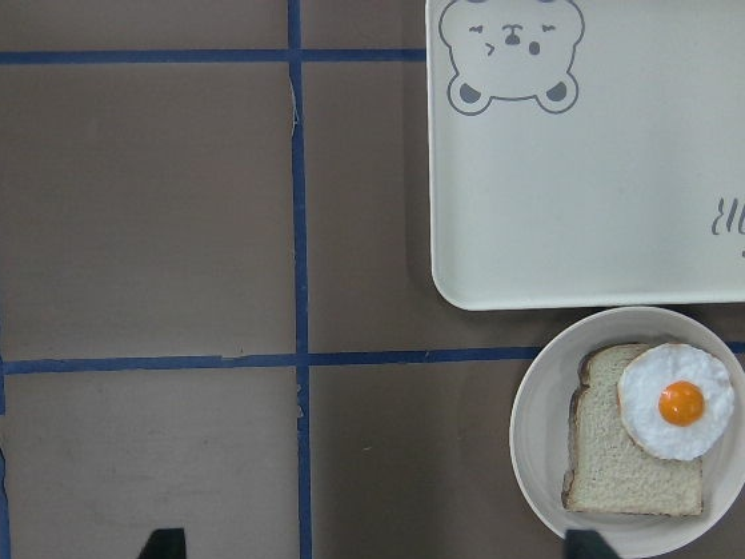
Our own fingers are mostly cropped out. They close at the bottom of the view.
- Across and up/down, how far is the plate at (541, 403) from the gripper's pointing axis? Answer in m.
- Right by 0.162 m, down by 0.046 m
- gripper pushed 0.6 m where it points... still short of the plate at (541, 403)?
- No
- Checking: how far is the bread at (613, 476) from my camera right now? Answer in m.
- 0.487 m
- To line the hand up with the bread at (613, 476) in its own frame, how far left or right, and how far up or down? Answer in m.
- Right by 0.215 m, down by 0.100 m
